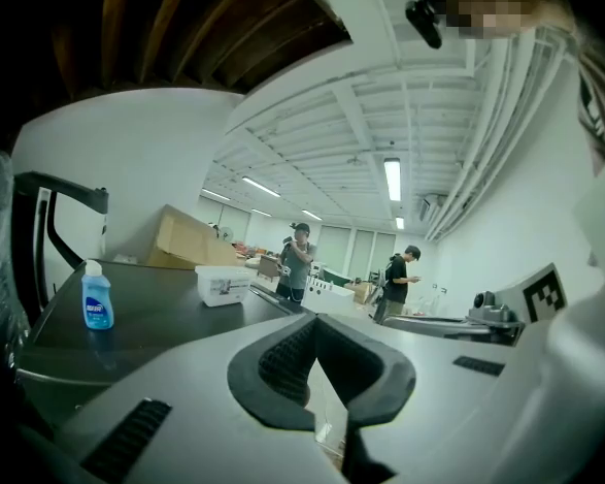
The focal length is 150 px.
| point x=174, y=273 depth | 0.5 m |
| depth reading for the lid near x=224, y=272 | 0.4 m |
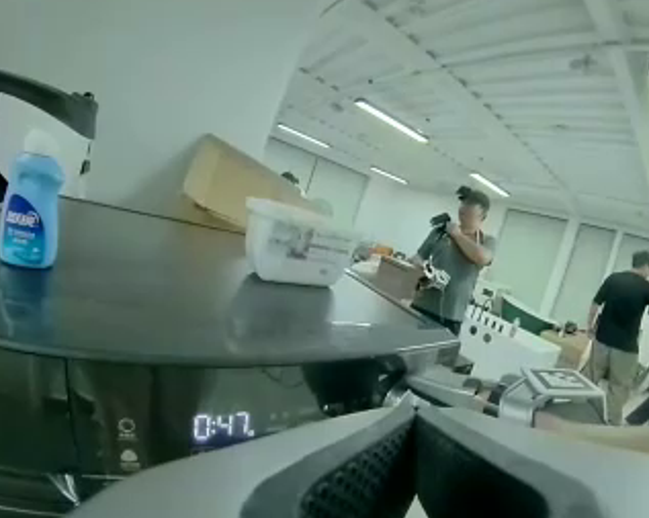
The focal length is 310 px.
| the lit display near x=222, y=426 depth | 0.2 m |
| depth reading for point x=193, y=216 | 0.9 m |
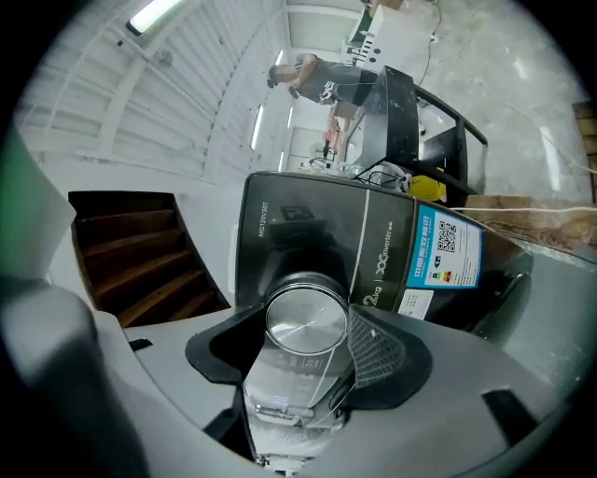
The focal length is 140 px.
| point x=312, y=113 depth | 4.7 m |
| depth reading for point x=224, y=305 | 1.5 m |
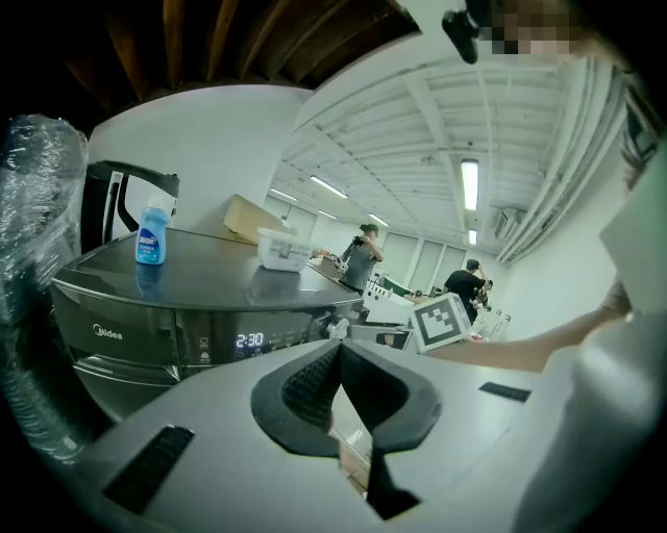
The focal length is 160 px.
| the display near x=249, y=339 depth | 0.2 m |
| depth reading for point x=330, y=187 | 3.8 m |
